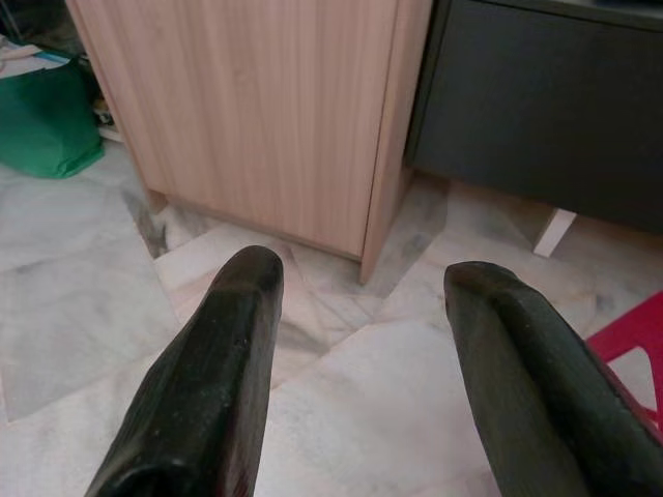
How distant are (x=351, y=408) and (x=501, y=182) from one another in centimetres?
52.8

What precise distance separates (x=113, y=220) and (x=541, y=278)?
1.060 m

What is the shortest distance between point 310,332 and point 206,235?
0.374 metres

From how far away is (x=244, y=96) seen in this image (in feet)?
2.337

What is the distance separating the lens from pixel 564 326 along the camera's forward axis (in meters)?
0.069

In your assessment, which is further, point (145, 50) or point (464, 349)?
point (145, 50)

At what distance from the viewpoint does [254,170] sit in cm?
83.3

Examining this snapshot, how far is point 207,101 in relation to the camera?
0.753 meters

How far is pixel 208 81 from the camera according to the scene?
0.717 meters

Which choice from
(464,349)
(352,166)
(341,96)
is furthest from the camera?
(352,166)

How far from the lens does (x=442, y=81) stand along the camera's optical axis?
74.1 cm

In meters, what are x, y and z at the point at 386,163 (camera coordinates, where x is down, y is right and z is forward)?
(-0.150, 0.093, 0.738)

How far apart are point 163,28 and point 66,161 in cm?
66.2

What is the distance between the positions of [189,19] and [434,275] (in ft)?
2.332

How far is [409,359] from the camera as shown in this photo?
84.1 cm

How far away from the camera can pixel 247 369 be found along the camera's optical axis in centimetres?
6.3

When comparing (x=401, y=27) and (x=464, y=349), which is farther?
(x=401, y=27)

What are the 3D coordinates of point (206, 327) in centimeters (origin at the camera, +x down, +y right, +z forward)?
(1.2, -2.0, 6.6)

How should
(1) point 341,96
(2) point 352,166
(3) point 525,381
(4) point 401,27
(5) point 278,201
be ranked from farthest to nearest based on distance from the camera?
(5) point 278,201, (2) point 352,166, (1) point 341,96, (4) point 401,27, (3) point 525,381

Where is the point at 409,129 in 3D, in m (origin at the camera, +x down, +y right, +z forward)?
(-0.236, 0.151, 0.836)

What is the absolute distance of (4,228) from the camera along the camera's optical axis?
3.360 ft

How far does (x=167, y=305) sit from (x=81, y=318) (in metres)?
0.173
